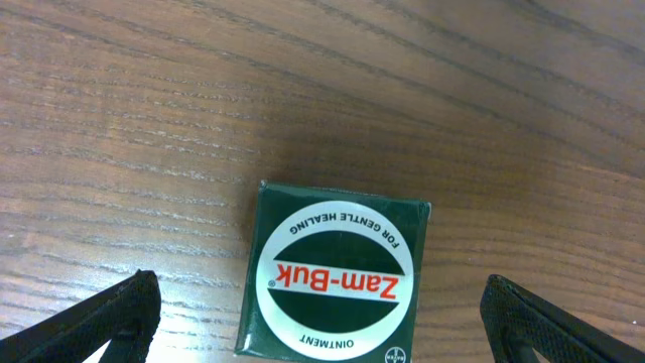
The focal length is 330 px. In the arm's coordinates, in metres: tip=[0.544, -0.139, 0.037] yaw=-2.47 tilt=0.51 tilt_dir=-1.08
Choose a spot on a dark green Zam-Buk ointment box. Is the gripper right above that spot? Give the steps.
Dark green Zam-Buk ointment box: at (333, 290)
Spot straight below the gripper: (314, 285)
Error right in the image ≈ 0.006 m
Error up in the image ≈ -0.002 m
Image right, in the arm's axes = (cos(yaw), sin(yaw)) = (cos(-2.47), sin(-2.47)) = (-0.783, -0.622)
Image up, in the arm's axes = (-sin(yaw), cos(yaw)) = (0.622, -0.783)
Move = error right · image right + error up · image up = 0.006 · (-0.783, -0.622) + (-0.002) · (0.622, -0.783) = (-0.006, -0.002) m
Target = tip + move = (0.544, -0.139) + (-0.006, -0.002) = (0.538, -0.141) m
Length of the move = √((-0.006)² + (-0.002)²) = 0.006 m
Lined up (within 0.02 m)? 0.006 < 0.02, so yes
